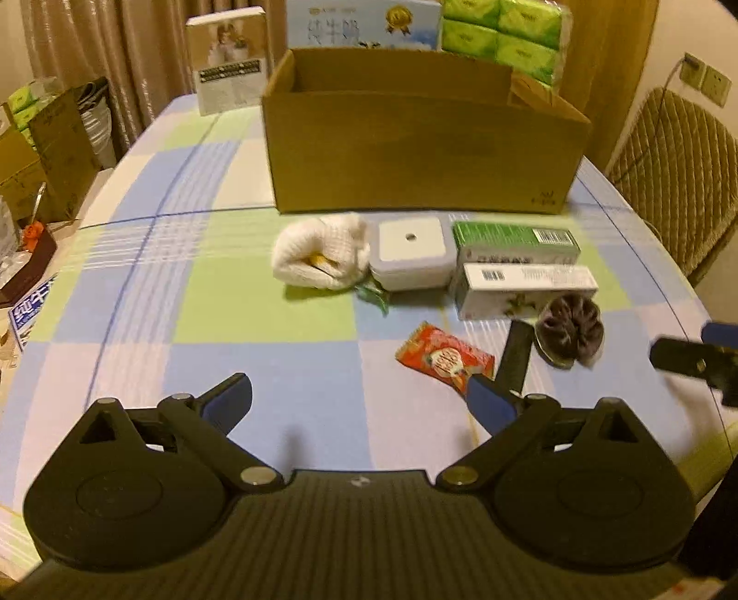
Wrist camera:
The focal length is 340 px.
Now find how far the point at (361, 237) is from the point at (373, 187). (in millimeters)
around 86 mm
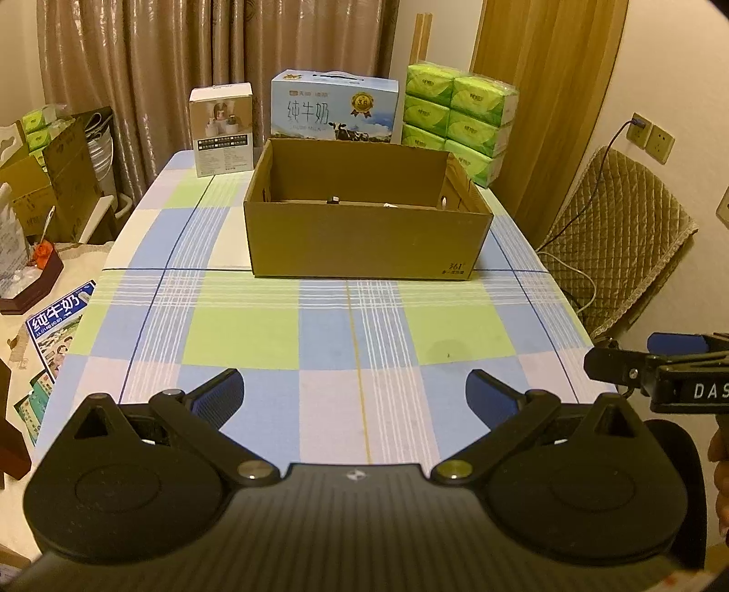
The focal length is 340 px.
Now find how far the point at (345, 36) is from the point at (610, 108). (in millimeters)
around 1151 mm
